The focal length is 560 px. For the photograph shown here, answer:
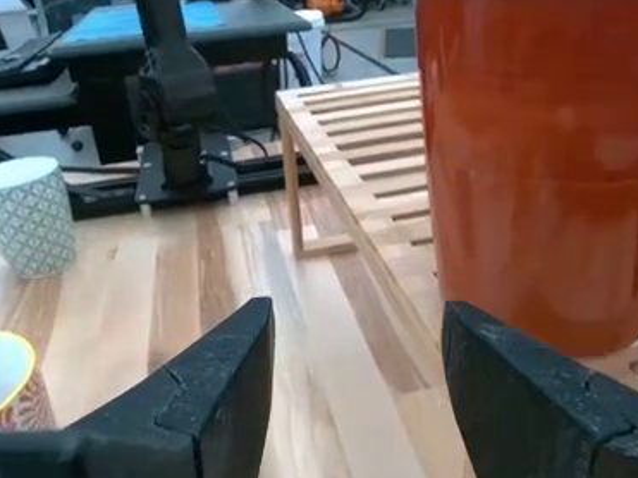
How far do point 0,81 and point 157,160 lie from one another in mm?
589

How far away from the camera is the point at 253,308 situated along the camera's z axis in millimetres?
102

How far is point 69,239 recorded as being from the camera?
2.045ft

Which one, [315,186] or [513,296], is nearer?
[513,296]

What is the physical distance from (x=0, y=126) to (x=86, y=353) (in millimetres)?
792

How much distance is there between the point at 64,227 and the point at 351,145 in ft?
1.260

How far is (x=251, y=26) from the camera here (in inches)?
45.81

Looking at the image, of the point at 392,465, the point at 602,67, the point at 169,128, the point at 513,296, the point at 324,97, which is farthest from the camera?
the point at 169,128

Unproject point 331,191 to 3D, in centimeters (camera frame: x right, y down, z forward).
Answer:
(0.7, -2.9, 33.8)

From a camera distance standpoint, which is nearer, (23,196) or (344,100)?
(344,100)

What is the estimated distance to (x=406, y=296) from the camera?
0.232 metres

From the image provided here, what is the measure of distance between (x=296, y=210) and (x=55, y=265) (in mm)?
278

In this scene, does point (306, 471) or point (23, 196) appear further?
point (23, 196)

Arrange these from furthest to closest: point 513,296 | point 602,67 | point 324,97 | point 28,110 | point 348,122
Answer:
point 28,110, point 324,97, point 348,122, point 513,296, point 602,67

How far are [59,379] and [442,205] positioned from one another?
397 mm

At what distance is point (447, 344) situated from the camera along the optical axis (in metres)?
0.103

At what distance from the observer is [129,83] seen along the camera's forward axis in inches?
41.86

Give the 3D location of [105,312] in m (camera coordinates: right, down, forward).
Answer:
(-0.211, 0.072, 0.547)

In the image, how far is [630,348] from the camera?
19.4 centimetres

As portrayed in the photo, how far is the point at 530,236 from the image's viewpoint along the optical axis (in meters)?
0.172

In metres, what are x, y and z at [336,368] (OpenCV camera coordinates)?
(0.013, 0.104, 0.451)

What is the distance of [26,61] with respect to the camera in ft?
4.005

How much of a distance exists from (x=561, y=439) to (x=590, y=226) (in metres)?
0.115
